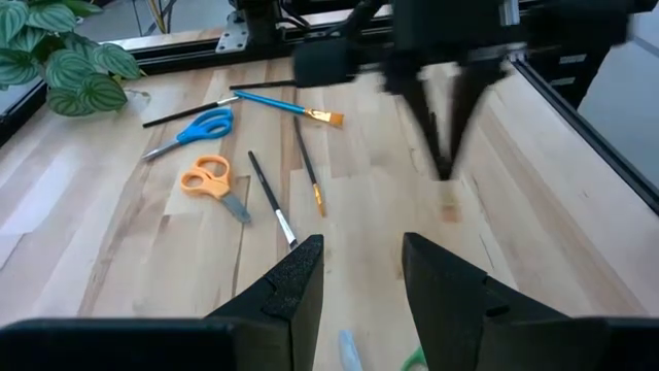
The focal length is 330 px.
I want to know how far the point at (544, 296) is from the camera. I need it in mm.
245 millimetres.

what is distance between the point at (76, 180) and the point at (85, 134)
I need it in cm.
10 centimetres.

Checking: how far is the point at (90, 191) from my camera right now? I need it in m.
0.37 metres.

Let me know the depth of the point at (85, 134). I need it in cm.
45 centimetres.

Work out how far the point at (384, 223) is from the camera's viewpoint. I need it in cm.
31 centimetres.

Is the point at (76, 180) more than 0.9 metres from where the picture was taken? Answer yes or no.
No.

